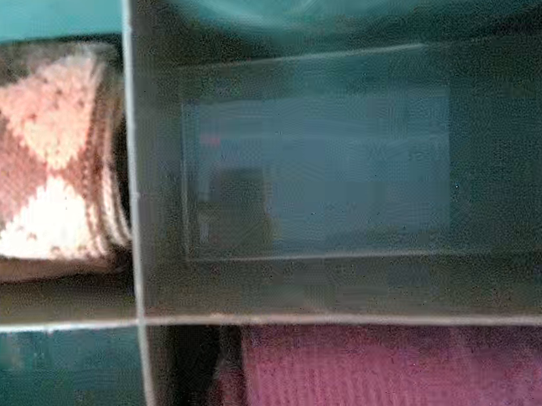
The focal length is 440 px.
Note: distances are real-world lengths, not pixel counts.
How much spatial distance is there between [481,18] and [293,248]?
0.074m

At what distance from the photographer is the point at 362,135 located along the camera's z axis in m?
0.144

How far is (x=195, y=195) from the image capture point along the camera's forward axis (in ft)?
0.482

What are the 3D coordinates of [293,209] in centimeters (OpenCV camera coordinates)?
(0.6, 0.2, 14.6)

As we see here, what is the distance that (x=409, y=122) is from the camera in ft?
0.474

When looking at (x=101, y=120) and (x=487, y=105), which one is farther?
(x=487, y=105)

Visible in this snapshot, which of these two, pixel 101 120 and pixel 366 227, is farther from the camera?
pixel 366 227

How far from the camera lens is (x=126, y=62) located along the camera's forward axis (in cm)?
7.3

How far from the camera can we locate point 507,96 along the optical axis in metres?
0.145

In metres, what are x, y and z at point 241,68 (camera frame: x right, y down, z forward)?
(-0.011, -0.039, 0.142)

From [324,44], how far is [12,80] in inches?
3.33

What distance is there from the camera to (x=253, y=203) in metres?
0.145

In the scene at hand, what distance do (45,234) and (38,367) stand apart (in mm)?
83

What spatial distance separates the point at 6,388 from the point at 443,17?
18.2 cm

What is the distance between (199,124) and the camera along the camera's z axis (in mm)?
143

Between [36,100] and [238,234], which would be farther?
[238,234]

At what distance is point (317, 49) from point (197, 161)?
4.7 centimetres

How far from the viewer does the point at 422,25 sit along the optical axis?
12.6cm

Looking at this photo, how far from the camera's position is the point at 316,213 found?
0.146m

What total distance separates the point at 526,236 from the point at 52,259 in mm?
135

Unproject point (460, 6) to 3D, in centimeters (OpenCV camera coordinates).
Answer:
(4.0, -4.1, 11.4)
